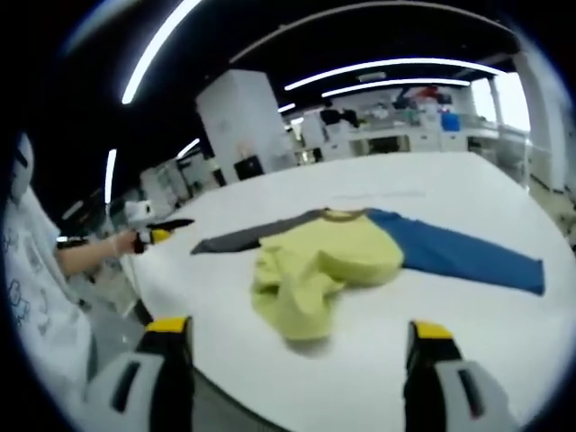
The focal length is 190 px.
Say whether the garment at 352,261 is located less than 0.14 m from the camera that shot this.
No.
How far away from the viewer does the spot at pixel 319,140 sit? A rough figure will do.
~2.39 m.
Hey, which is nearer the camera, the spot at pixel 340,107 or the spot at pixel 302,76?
The spot at pixel 302,76.
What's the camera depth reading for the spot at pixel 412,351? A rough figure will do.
~0.07 m.
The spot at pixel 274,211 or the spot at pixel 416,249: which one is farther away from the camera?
The spot at pixel 274,211.
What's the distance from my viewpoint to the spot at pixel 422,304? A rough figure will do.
~0.20 m.
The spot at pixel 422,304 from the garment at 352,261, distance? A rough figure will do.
~0.12 m.
